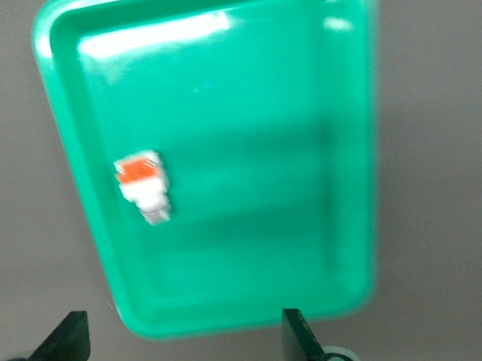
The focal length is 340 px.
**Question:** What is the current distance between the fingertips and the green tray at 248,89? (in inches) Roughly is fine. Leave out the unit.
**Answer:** 9

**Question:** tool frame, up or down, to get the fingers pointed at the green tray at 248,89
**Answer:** up

